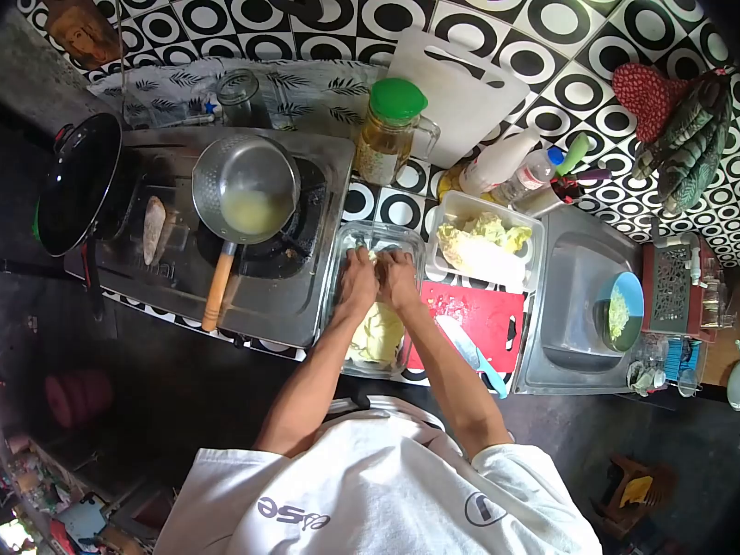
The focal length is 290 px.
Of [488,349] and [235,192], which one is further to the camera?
[488,349]

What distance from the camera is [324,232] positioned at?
1.505 ft

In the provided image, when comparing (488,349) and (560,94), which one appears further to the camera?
(488,349)

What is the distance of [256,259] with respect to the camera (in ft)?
1.477

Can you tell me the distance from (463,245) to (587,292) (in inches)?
17.39

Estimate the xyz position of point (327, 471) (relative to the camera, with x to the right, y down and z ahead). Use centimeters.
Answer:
(-4.5, 21.7, 26.2)

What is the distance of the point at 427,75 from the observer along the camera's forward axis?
341 millimetres

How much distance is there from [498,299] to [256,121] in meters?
0.654

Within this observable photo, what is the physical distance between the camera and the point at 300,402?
33.9 cm

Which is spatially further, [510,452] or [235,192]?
[235,192]

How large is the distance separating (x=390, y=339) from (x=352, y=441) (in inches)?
9.48

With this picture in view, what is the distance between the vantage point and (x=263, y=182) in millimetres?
427

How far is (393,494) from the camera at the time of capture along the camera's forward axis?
23.7 cm

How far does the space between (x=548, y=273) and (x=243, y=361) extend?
1359 millimetres

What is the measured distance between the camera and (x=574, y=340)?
1.866 ft

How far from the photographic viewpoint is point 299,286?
45.6cm

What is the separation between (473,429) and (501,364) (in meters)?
0.308

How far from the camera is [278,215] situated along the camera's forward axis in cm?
43.2

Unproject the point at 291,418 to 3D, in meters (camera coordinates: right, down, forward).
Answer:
(-0.098, 0.181, 0.322)

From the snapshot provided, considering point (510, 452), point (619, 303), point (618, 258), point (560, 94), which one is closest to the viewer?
point (510, 452)

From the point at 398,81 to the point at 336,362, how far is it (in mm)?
432

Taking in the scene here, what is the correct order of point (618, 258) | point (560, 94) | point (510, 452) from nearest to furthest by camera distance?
point (510, 452) < point (560, 94) < point (618, 258)

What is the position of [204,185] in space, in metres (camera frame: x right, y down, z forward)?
(-0.263, -0.149, 0.384)
